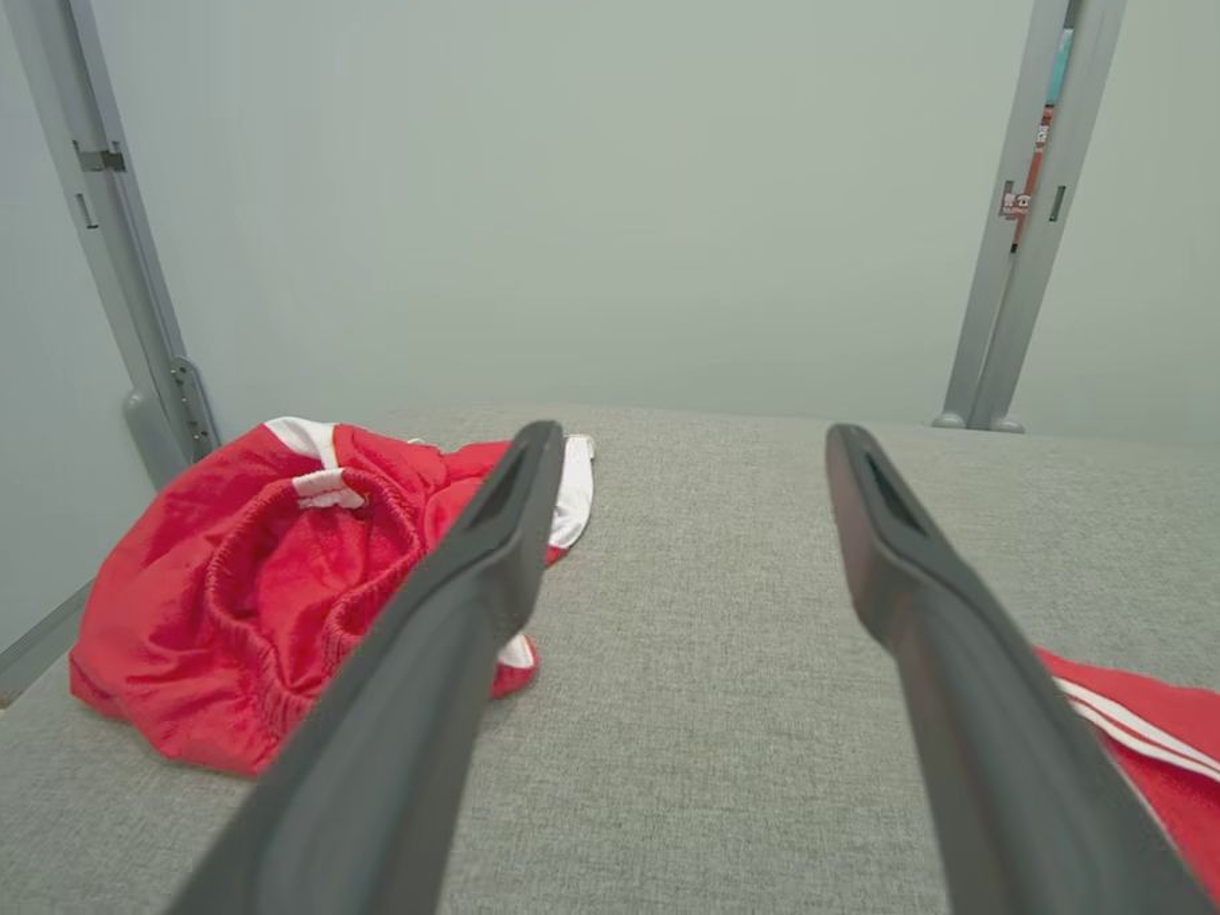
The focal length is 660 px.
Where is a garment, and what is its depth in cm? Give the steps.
Location: (268, 553)
Opposite edges: (136, 727), (364, 430)
Span in pixels = sqrt((364 - 136)**2 + (727 - 430)**2) = 374 px
True span ~ 15.0 cm
Distance = focal length * true span / span in pixels = 660 * 15.0 / 374 = 26.5 cm
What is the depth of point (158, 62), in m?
0.686
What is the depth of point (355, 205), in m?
0.737
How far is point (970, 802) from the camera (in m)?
0.061
